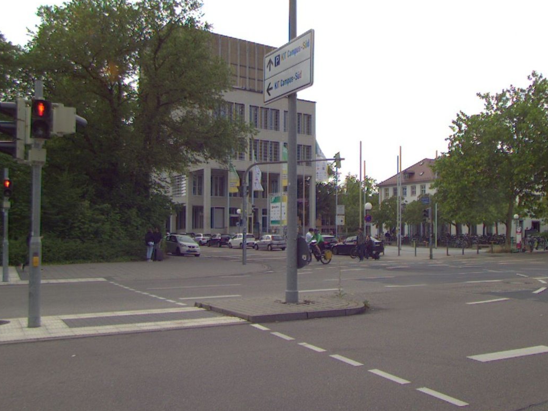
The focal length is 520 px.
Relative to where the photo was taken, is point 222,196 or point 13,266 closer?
point 13,266

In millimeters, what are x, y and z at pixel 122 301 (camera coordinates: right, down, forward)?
(-2961, 1806, 10101)

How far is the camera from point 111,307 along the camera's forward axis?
9.11 meters

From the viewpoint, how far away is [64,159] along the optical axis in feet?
101

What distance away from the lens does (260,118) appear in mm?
69185

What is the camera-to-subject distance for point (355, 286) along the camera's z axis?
12.3 metres

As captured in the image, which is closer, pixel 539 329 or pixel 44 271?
pixel 539 329

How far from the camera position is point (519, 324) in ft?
24.6

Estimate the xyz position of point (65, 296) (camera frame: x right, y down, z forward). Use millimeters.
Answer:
(-4448, 1871, 10997)

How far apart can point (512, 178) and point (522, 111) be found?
6242 millimetres

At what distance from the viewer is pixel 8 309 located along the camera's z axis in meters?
9.02

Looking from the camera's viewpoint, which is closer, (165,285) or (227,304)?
(227,304)

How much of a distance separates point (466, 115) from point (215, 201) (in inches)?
1536

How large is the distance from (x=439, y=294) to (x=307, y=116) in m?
64.2

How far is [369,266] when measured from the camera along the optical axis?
20740 millimetres

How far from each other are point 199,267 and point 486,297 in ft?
42.1

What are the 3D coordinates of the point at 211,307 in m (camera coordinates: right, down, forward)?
(-1.07, 1.68, 8.83)

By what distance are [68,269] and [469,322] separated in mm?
15062

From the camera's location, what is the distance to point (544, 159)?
118ft

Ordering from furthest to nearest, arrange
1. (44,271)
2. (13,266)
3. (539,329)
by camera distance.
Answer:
(13,266) → (44,271) → (539,329)

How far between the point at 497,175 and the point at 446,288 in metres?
31.7

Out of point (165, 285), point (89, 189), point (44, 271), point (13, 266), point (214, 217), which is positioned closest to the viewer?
point (165, 285)

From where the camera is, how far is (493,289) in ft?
39.1
